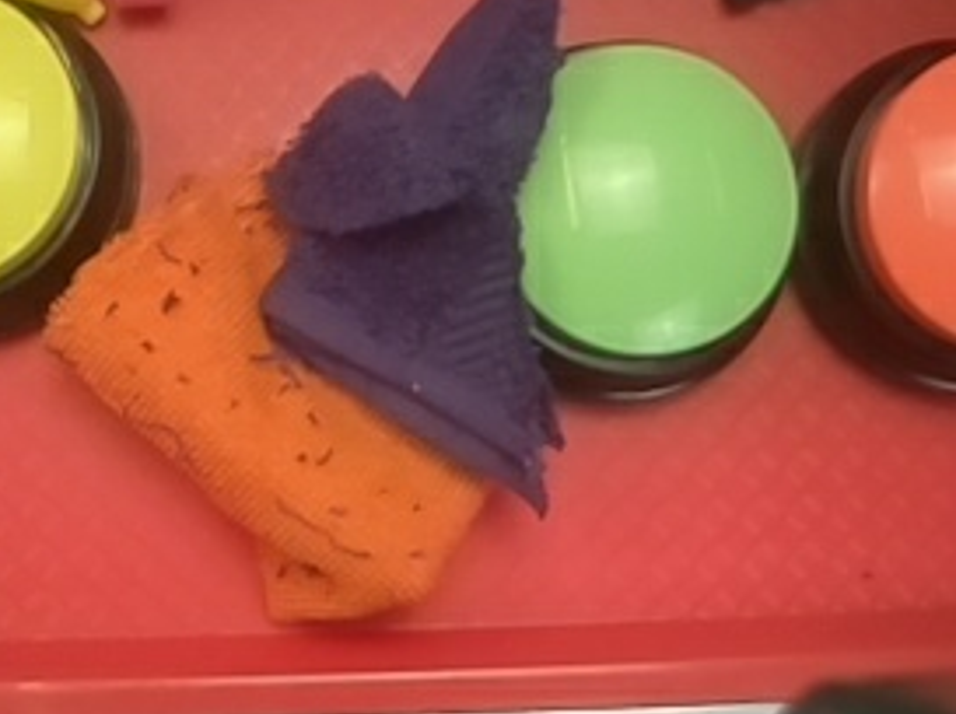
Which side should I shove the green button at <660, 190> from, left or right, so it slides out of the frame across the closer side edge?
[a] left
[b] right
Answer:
a
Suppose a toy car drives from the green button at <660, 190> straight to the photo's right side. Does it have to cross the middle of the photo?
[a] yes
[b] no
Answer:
b
